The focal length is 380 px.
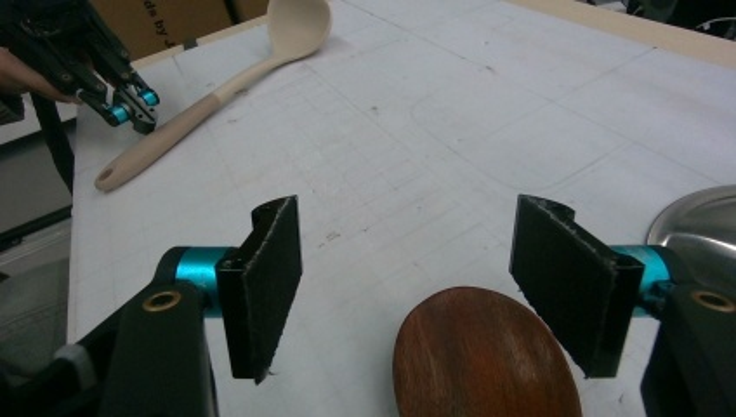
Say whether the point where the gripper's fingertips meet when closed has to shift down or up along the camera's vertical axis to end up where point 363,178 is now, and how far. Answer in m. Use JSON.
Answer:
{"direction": "up", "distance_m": 0.030}

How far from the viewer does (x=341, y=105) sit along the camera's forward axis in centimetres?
34.7

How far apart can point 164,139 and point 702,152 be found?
1.323 ft

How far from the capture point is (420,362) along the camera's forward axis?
6.37 inches

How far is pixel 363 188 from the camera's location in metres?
0.264

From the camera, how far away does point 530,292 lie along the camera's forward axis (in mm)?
96

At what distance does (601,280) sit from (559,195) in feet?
0.584

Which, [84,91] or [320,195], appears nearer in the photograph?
[320,195]

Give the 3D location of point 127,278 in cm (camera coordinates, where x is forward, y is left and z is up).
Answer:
(24.0, 15.4, -4.5)

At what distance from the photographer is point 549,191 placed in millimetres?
234

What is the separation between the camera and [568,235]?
79mm

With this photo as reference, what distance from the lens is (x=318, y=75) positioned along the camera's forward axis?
1.302ft

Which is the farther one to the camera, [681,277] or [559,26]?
[559,26]

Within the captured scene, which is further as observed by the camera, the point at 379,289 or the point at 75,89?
the point at 75,89

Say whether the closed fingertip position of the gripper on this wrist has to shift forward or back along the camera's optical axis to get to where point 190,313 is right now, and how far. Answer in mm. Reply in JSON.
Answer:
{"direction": "back", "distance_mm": 51}

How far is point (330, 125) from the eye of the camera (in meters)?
0.326

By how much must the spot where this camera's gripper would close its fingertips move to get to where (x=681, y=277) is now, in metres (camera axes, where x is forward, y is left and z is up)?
(-0.041, -0.051, -0.005)

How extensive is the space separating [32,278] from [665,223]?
1.529ft

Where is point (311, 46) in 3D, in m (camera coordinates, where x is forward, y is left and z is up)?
(0.431, 0.064, 0.186)

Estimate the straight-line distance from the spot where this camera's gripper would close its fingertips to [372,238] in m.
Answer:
0.119

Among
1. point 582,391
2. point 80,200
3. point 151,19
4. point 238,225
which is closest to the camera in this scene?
point 582,391

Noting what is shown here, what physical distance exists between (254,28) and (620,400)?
1.854 ft

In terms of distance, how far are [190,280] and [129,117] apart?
321 mm

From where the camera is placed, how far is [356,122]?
0.323 metres

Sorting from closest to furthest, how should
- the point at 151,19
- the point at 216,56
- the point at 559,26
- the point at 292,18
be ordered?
1. the point at 559,26
2. the point at 292,18
3. the point at 216,56
4. the point at 151,19

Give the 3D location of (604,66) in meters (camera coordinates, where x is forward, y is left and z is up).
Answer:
(0.322, -0.204, 0.122)
